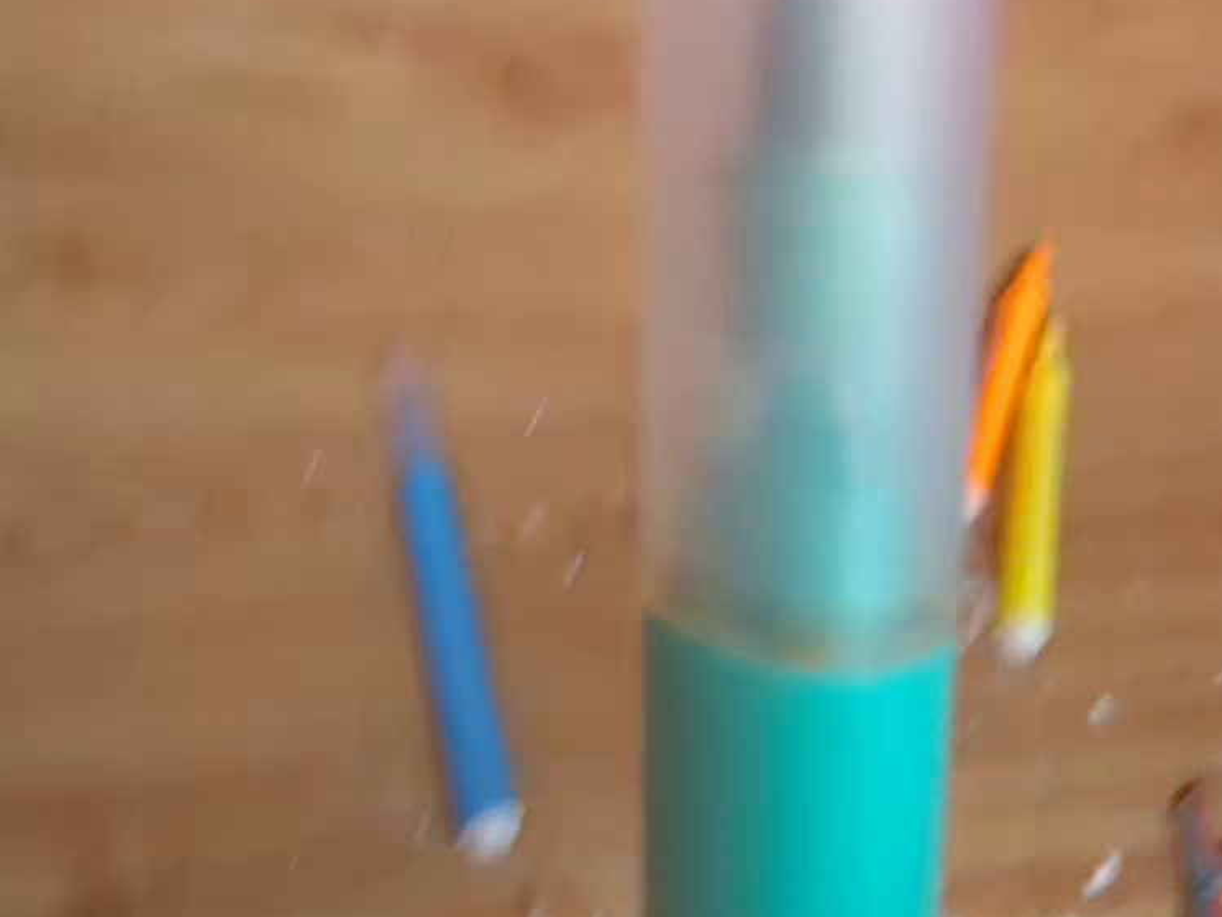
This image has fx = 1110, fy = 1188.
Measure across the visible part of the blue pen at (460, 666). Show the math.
Physical size: about 14.2 cm
Edges: (403, 352), (495, 855)
Size in pixels = sqrt((495 - 403)^2 + (855 - 352)^2) = 511 px
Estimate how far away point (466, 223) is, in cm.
37.5
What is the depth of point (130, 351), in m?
0.321
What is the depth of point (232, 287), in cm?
34.1
